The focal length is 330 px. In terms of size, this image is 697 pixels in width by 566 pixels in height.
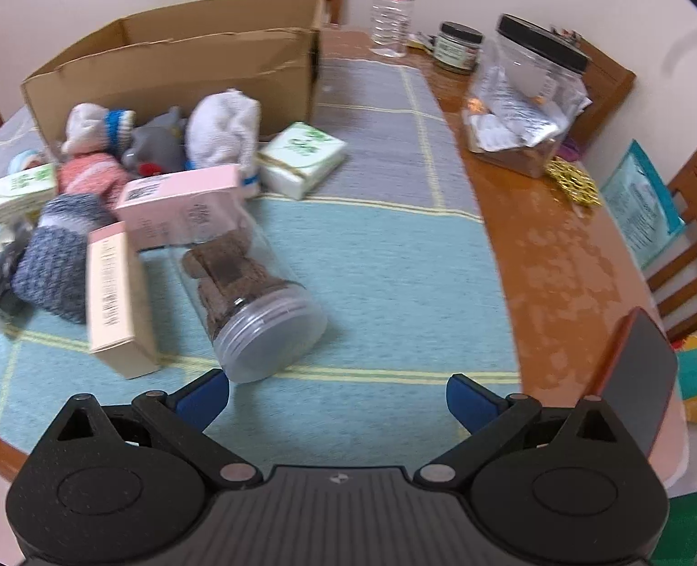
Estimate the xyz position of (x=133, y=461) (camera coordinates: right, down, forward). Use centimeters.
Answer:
(-4.2, 3.5, 4.9)

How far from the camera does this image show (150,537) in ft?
0.107

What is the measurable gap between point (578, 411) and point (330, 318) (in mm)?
136

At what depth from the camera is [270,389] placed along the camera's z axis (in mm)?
159

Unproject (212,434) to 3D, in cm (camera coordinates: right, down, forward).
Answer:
(-6.5, 7.2, 14.2)

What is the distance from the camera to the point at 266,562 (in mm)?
33

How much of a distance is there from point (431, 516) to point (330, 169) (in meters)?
0.243

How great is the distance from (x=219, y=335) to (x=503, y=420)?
0.107 metres

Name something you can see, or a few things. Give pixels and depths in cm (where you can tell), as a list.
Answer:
- phone (636,371)
- open cardboard box (177,71): 19.6 cm
- clear jar (250,297)
- small jar (457,46): 40.7 cm
- black-lidded jar (526,98): 26.9 cm
- water bottle (390,17)

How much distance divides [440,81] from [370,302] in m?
0.390

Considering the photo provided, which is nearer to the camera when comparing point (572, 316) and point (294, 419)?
point (294, 419)

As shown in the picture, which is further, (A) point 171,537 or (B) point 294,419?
(B) point 294,419

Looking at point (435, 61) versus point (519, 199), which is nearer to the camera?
point (519, 199)

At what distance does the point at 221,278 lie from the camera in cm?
13.8

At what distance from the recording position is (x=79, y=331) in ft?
0.518

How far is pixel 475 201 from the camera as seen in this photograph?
0.838 feet

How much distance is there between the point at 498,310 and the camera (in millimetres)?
200

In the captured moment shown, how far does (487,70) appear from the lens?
0.937ft
